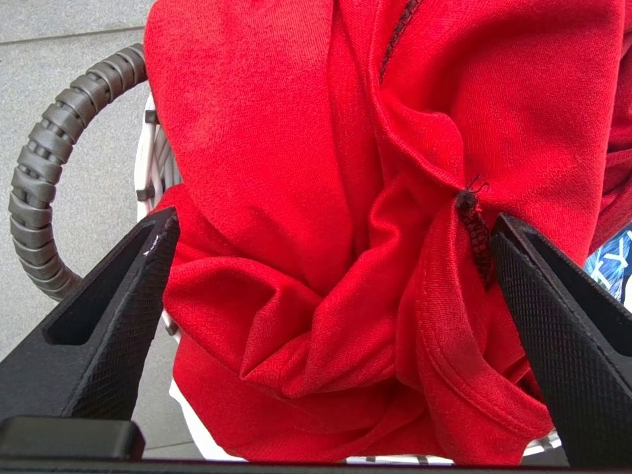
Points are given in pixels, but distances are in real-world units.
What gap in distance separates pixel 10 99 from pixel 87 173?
118mm

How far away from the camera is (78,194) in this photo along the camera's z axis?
549 millimetres

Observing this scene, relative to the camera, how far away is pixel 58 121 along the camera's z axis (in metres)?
0.137

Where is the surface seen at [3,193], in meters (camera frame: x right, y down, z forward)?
(-0.406, -0.056, 0.533)

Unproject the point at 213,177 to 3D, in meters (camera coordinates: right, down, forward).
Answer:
(-0.032, -0.019, 0.133)

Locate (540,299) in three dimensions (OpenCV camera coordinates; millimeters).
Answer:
(49, 14, 96)

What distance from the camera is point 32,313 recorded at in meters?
0.598

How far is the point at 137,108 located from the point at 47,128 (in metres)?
0.428

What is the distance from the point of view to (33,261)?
0.476 feet

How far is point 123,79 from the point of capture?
0.158 m

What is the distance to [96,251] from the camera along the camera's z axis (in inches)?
22.72

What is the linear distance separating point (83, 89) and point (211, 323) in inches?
3.62

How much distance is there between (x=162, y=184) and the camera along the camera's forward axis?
21.8 cm

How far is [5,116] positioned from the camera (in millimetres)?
502

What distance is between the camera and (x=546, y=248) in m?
0.103
